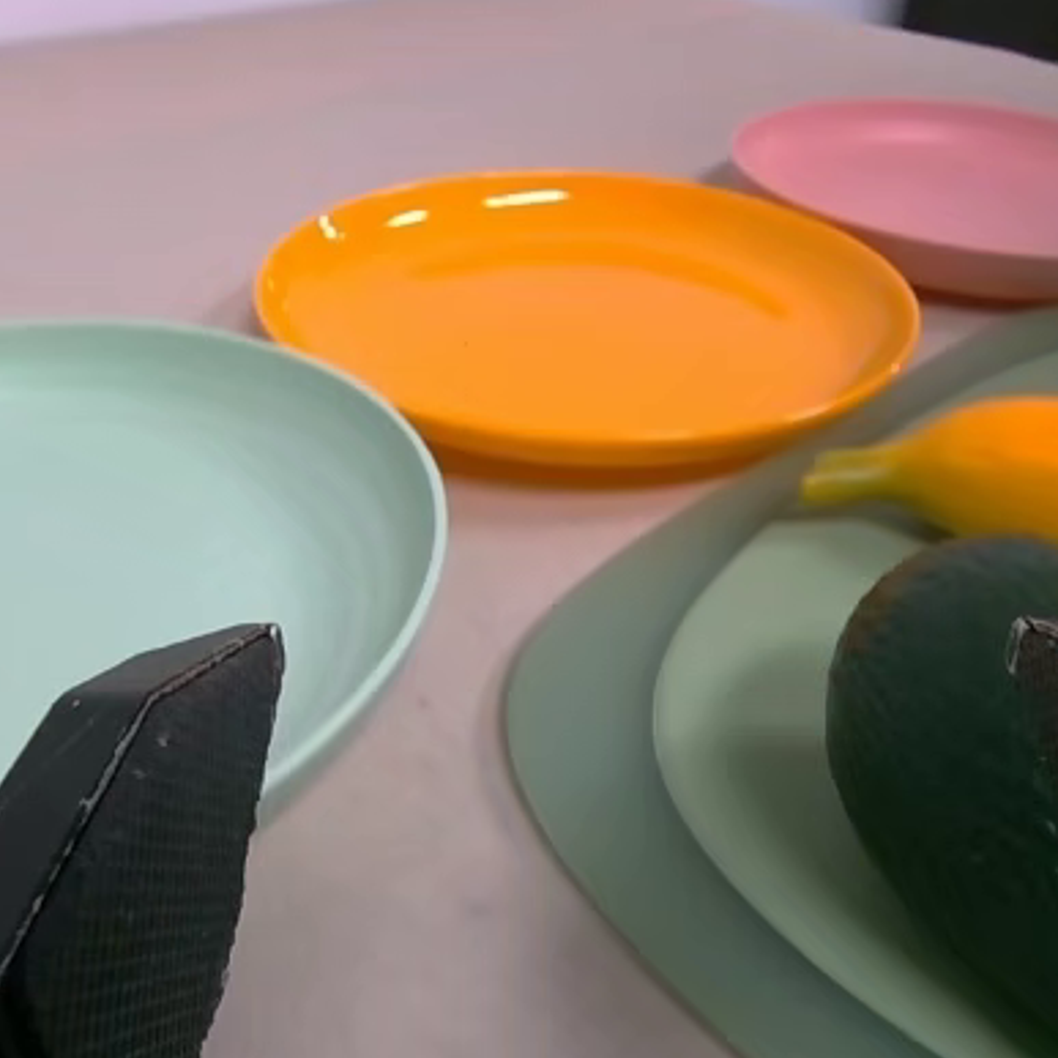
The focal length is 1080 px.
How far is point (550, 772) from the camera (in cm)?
18.3
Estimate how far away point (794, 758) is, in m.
0.177
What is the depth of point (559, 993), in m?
0.152
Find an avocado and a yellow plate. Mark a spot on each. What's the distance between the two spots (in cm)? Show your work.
Avocado: pixel (930, 744), depth ≈ 13.4 cm
Yellow plate: pixel (695, 354), depth ≈ 30.3 cm
Offset across the image ≈ 8.2 cm
Depth offset = 30.3 − 13.4 = 16.9 cm
Distance = √(offset across the image² + depth offset²) = √(8.2² + 16.9²) = 18.8 cm
